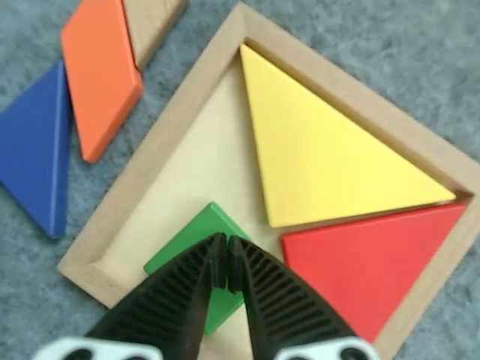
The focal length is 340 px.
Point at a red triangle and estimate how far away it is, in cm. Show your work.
Location: (374, 262)
Endpoints: (372, 218), (391, 316)
Size in pixels = √((391 - 372)² + (316 - 218)²) = 100 px
Real size ≈ 3.7 cm
Depth = focal length · real size / size in pixels = 340 · 3.7 / 100 = 12.6 cm
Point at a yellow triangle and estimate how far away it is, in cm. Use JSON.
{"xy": [322, 151], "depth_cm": 12.4}
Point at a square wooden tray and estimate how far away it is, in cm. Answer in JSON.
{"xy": [166, 135], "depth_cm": 12.6}
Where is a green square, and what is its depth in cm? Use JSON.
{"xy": [187, 236], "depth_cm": 12.2}
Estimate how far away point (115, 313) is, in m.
0.084
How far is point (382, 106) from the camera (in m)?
0.124
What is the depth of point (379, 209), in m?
0.124
